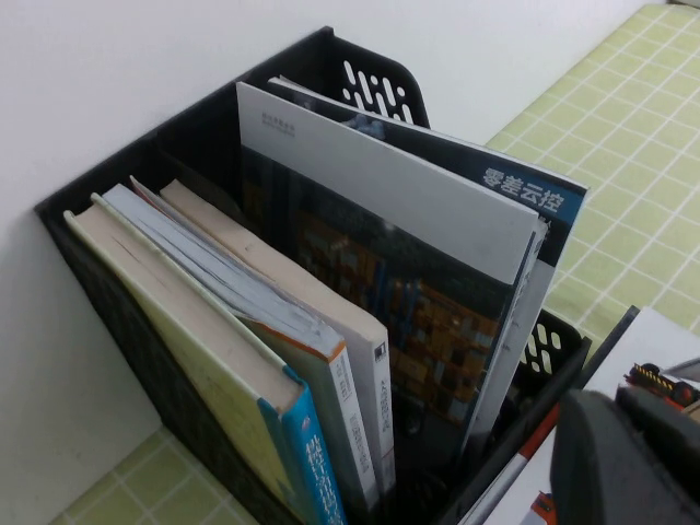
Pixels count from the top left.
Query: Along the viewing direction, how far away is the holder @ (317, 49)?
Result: 483 mm
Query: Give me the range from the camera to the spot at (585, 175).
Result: 738 mm
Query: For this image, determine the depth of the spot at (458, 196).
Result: 360 mm
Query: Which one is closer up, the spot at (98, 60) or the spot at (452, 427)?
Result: The spot at (98, 60)
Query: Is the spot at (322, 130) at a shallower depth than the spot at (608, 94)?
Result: Yes
